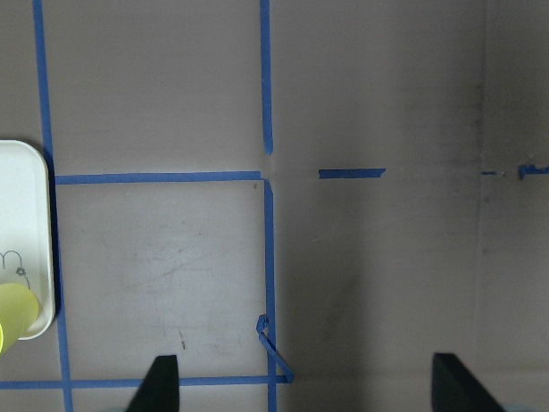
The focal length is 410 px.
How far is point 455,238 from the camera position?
46.8cm

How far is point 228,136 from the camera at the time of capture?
453 mm

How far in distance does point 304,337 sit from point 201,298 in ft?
0.421

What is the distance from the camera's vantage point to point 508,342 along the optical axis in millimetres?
483

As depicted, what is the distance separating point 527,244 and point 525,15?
0.827 feet

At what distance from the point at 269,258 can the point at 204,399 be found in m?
0.188

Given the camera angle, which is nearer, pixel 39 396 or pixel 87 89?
pixel 87 89

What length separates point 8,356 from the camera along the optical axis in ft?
1.569

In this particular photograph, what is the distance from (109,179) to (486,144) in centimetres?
42.0

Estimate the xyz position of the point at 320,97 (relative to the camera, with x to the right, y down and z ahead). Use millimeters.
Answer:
(50, -118, 449)

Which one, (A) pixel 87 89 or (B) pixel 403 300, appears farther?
(B) pixel 403 300

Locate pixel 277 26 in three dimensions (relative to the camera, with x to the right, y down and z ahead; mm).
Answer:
(3, -191, 440)

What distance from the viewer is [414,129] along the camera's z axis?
0.454 meters

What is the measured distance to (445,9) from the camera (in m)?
0.440

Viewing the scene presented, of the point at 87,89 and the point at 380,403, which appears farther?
the point at 380,403

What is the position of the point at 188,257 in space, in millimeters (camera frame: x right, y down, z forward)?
(-97, 58, 467)

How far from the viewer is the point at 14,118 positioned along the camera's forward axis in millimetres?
448

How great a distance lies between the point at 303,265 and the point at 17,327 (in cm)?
30.1

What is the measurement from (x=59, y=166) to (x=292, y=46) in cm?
28.5

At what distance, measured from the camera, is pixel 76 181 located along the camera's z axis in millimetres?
456

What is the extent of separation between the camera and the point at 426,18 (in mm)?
441
